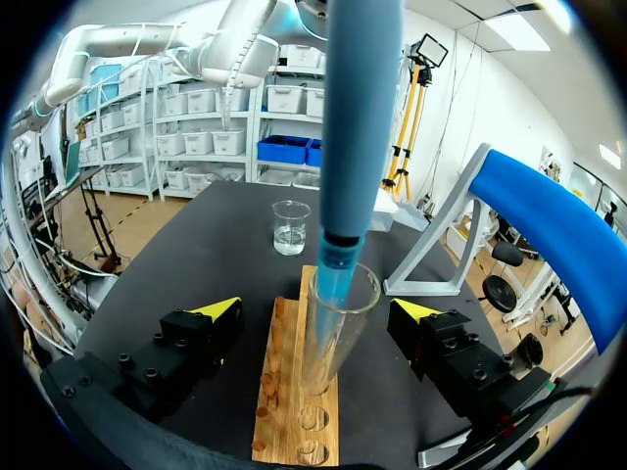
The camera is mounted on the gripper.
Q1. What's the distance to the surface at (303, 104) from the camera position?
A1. Somewhere near 148 cm.

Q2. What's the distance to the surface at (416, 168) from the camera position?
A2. Somewhere near 222 cm.

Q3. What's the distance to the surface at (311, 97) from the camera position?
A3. Somewhere near 135 cm.

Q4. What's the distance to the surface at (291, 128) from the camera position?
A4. Somewhere near 203 cm.

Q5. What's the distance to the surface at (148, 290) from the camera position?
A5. Somewhere near 24 cm.

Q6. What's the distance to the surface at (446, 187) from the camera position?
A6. Somewhere near 234 cm.

